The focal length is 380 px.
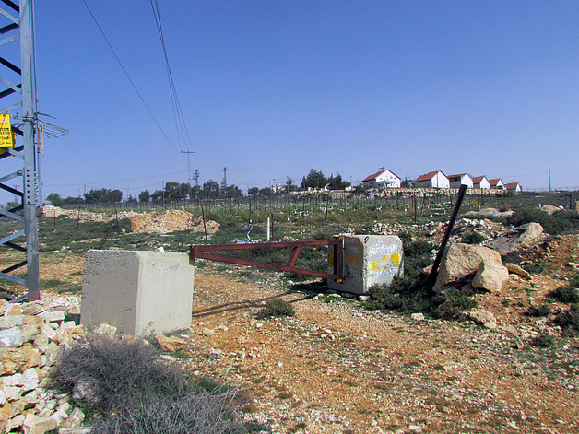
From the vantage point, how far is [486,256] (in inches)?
314

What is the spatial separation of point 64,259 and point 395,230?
51.4 ft

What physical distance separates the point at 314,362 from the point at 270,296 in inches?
170

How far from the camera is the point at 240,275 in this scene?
12.2m

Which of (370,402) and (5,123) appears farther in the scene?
(5,123)

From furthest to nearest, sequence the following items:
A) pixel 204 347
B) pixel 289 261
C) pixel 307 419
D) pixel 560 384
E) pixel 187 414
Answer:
pixel 289 261, pixel 204 347, pixel 560 384, pixel 307 419, pixel 187 414

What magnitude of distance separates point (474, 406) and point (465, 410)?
16 centimetres

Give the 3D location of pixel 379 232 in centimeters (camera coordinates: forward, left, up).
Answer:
(1927, -460, -80)

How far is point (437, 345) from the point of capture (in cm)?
594

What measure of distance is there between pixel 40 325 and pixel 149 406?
6.88 ft

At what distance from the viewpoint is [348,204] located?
40.9 meters

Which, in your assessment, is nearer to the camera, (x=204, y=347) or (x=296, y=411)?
(x=296, y=411)

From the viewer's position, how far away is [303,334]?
21.3ft

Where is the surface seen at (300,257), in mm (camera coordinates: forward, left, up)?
(13672, -385, -1474)

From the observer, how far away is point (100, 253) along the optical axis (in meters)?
5.98

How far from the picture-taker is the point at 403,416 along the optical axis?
378 cm

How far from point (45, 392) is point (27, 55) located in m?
5.45

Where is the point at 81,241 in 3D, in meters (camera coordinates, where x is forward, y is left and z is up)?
(22.73, 12.56, -1.50)

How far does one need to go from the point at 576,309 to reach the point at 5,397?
7.86 m

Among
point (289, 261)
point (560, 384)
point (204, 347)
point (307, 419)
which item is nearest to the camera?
point (307, 419)

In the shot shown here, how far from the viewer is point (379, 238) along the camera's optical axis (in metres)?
9.36

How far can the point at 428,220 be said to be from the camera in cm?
2342
